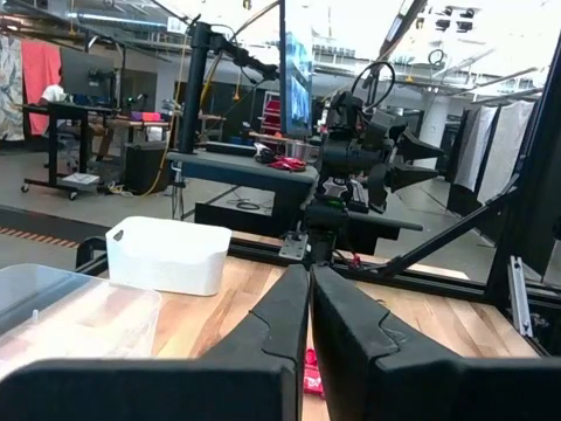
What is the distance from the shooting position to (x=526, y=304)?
2.234 ft

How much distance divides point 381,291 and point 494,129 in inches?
174.44

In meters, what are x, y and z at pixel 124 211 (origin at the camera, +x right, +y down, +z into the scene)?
(-1.623, 0.006, 3.899)

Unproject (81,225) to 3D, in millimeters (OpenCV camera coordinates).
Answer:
(-1763, 129, 3301)

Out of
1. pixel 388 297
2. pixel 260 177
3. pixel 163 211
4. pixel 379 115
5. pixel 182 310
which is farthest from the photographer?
pixel 163 211

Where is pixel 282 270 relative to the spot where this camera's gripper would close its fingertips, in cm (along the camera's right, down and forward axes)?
(-0.5, 10.2, 66.1)

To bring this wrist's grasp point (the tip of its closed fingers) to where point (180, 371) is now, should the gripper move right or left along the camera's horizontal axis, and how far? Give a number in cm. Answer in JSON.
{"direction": "left", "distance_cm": 1.8}

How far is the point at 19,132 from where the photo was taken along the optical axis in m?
5.596

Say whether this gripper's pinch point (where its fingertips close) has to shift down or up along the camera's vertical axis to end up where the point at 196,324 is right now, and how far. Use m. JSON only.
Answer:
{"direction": "down", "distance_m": 0.141}

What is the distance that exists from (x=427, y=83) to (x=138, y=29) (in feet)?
12.387

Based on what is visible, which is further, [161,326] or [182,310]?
[182,310]

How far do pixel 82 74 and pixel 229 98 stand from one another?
1.642 meters

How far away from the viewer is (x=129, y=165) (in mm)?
4332

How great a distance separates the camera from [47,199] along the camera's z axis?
3.857 m

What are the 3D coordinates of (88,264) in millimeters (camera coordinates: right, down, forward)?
(-323, 91, 626)

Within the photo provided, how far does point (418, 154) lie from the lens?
0.694 metres

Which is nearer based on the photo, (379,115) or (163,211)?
(379,115)

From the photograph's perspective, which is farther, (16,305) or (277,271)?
(277,271)

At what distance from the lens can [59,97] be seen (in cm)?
393.4

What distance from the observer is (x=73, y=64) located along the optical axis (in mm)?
3855

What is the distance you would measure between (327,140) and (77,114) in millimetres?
4111

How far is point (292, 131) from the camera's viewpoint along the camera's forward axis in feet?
3.837

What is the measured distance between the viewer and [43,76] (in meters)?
5.246

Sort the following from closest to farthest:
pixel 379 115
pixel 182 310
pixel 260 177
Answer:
pixel 182 310 → pixel 379 115 → pixel 260 177

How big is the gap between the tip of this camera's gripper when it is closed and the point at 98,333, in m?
0.459

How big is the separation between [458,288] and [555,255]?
3694 millimetres

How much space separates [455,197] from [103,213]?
4.134 m
